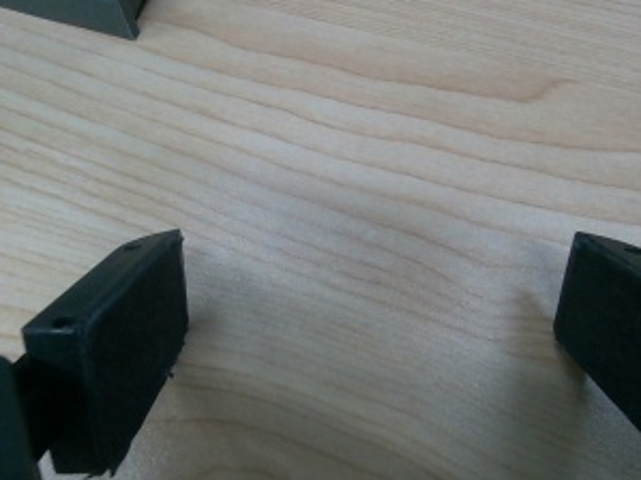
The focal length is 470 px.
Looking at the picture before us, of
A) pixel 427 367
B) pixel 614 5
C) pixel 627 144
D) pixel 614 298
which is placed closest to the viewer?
pixel 614 298

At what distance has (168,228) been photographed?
4.51 inches

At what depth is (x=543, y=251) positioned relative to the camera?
0.110 m

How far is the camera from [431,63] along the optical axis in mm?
139

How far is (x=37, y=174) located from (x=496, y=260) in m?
0.119

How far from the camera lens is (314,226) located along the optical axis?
11.4 centimetres

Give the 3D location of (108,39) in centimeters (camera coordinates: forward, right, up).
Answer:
(14.6, -6.7, 6.3)

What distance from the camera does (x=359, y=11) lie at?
149 millimetres

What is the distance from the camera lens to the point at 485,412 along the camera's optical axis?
0.308 feet

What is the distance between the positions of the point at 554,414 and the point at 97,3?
0.160m

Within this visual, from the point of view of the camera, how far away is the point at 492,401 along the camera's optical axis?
9.5cm

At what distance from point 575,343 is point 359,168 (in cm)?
6.4

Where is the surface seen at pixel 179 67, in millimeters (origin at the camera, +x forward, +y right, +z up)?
(139, -42, 52)

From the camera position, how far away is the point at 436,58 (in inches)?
5.48

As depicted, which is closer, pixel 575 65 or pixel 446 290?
pixel 446 290

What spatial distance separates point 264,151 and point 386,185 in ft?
0.111

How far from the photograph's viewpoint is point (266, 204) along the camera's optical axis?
0.384 feet

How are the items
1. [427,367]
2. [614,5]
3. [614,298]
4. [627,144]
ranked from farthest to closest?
[614,5] > [627,144] > [427,367] > [614,298]

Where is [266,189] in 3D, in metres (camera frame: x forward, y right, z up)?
(0.119, -0.014, 0.013)

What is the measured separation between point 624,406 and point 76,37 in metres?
0.171

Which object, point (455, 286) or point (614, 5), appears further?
point (614, 5)

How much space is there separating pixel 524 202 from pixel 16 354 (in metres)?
0.123
